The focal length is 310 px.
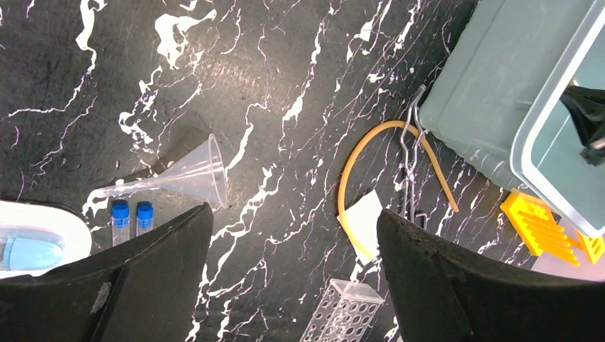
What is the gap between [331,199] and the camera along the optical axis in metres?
0.366

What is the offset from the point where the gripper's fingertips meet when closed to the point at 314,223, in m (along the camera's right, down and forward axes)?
(0.024, 0.041, 0.218)

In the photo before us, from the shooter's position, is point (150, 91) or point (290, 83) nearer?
point (150, 91)

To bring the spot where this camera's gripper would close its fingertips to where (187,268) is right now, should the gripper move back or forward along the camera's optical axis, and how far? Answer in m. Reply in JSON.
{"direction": "back", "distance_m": 0.033}

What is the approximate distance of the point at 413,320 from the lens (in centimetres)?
10.1

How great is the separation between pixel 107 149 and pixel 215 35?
0.128 meters

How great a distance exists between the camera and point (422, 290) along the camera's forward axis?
94mm

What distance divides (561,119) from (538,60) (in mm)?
284

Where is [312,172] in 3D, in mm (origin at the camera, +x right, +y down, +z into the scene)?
(17, -1, 341)

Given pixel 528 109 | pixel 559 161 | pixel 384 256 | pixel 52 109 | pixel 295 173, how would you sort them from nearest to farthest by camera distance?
pixel 384 256 → pixel 52 109 → pixel 528 109 → pixel 295 173 → pixel 559 161

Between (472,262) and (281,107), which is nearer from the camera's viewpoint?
(472,262)

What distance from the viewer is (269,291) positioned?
37.2 centimetres

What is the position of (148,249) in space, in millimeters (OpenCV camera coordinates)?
(-44, 22, 90)

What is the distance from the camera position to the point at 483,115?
296 millimetres

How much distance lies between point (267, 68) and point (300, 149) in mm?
88

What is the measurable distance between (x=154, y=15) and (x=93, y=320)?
234 millimetres

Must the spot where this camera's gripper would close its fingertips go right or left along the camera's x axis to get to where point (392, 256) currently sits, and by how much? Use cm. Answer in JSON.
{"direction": "right", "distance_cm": 4.1}

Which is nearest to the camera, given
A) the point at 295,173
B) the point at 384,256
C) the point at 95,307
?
the point at 95,307

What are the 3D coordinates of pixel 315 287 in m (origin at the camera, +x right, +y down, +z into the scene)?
(0.025, 0.149, 0.404)

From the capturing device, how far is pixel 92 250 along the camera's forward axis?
26.5cm

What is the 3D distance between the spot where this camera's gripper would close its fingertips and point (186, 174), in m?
0.146

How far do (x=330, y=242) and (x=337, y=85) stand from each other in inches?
7.52

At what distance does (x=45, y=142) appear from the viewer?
226 mm

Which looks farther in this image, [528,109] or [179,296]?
[528,109]

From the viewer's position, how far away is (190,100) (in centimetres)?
26.1

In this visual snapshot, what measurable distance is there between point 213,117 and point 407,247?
0.216m

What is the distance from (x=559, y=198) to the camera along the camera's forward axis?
1.024ft
